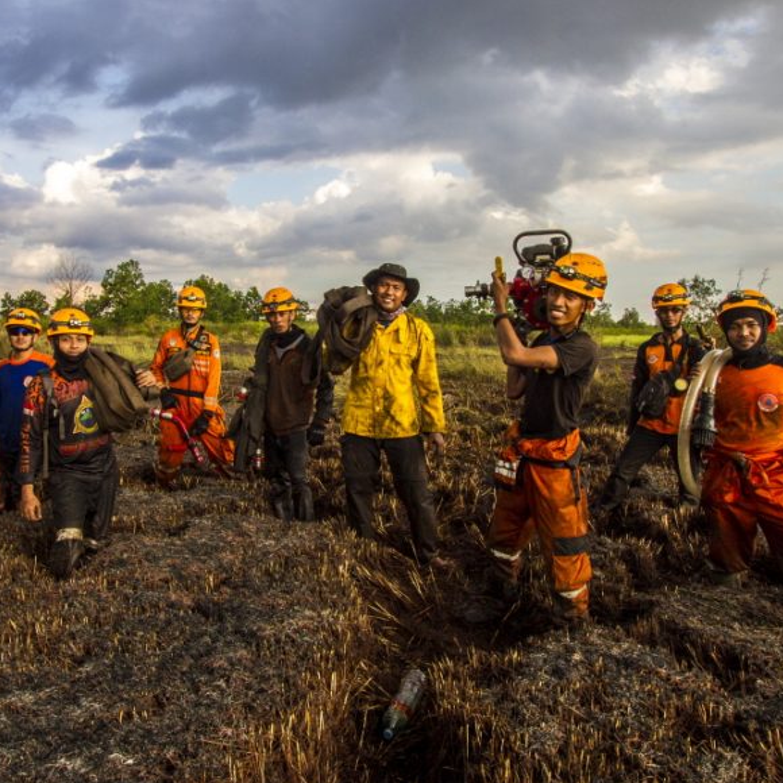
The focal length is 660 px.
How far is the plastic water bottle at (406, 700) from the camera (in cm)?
297.7
